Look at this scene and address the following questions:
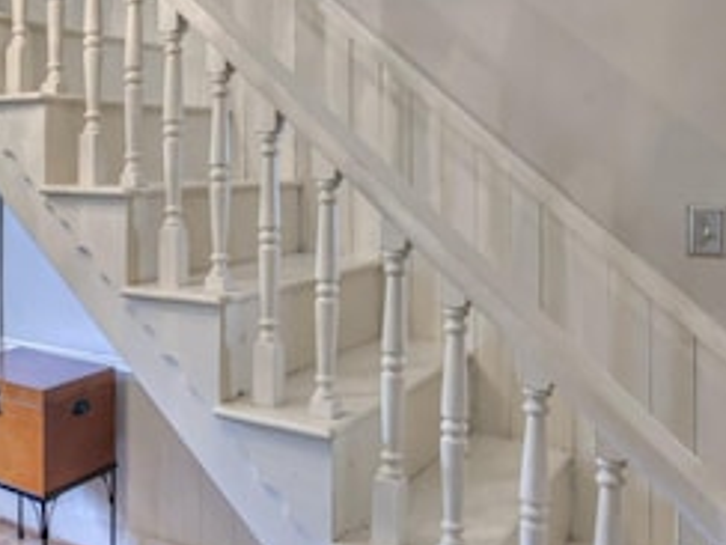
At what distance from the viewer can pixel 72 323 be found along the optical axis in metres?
2.96

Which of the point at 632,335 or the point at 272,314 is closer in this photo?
the point at 272,314

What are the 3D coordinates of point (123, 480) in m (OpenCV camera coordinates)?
(-0.84, 0.74, 2.95)

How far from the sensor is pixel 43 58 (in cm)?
213

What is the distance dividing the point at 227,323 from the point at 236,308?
42 millimetres

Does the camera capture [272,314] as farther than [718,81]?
No

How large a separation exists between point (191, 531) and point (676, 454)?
1913 mm

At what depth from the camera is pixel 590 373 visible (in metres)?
1.37

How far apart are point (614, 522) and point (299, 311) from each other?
81 centimetres

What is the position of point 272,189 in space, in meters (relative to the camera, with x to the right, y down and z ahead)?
(-0.18, -0.16, 1.68)

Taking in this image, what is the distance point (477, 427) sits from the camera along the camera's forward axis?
2477mm

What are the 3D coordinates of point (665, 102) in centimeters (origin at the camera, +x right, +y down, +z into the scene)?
(66, -40, 222)

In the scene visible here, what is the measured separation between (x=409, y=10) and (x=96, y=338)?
1504 mm

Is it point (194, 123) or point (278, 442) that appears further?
point (194, 123)

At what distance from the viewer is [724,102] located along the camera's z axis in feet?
7.14

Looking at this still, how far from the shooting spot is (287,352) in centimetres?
190

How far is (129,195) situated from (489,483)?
1.02 meters

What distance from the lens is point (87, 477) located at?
9.05 feet

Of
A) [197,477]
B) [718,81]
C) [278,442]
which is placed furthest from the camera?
[197,477]

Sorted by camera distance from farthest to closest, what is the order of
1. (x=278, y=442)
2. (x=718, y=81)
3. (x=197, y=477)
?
1. (x=197, y=477)
2. (x=718, y=81)
3. (x=278, y=442)

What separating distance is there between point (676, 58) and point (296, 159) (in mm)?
1091

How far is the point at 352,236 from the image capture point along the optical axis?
106 inches

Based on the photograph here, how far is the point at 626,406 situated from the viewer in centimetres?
136
